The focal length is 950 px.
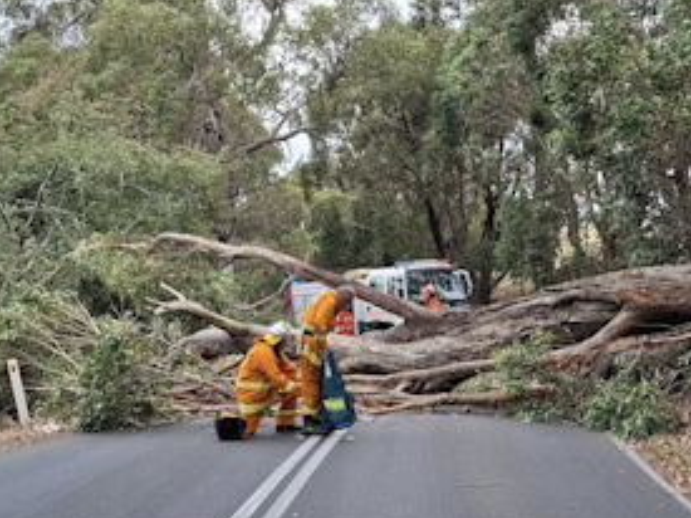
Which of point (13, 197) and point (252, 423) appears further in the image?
point (13, 197)

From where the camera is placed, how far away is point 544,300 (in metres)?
13.9

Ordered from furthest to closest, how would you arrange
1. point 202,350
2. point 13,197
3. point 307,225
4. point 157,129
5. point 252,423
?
point 307,225 → point 157,129 → point 13,197 → point 202,350 → point 252,423

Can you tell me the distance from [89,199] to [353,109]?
16277 mm

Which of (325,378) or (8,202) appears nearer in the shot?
(325,378)

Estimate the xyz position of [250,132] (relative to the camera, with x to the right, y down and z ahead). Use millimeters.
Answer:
(-3248, -4431, 33852)

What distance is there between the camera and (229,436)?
10079 mm

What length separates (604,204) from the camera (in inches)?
767

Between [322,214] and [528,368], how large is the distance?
1098 inches

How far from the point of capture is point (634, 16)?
1476cm

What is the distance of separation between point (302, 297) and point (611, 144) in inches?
442

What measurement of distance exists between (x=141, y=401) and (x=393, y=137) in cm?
2418

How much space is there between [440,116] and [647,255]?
41.9ft

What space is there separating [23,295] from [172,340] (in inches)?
81.9

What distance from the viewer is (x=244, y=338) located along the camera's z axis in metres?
15.9

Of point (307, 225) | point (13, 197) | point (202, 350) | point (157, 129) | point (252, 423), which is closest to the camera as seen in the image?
point (252, 423)

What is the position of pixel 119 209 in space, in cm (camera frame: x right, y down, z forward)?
(-445, -99, 1984)

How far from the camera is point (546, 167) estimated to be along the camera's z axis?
28.4 meters

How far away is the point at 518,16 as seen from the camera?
2246cm

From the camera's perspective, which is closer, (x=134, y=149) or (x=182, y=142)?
(x=134, y=149)

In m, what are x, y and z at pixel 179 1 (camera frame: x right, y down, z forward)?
(-4.91, -7.77, 29.50)

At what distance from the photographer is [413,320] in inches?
610

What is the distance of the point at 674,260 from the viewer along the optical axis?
19362 millimetres
